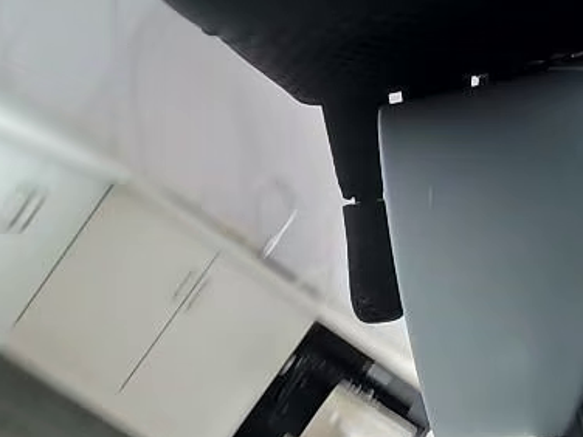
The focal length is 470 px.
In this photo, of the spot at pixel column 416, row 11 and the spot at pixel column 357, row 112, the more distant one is the spot at pixel column 357, row 112.
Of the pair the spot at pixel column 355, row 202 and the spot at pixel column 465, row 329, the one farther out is the spot at pixel column 355, row 202.
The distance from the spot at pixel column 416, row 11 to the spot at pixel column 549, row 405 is 2.7 inches.
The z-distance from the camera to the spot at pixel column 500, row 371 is 3.0 inches.
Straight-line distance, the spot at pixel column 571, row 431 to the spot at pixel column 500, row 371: 0.7 inches.
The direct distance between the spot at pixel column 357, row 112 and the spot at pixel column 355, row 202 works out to 1.1 inches.
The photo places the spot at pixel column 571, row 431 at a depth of 3.0 inches.
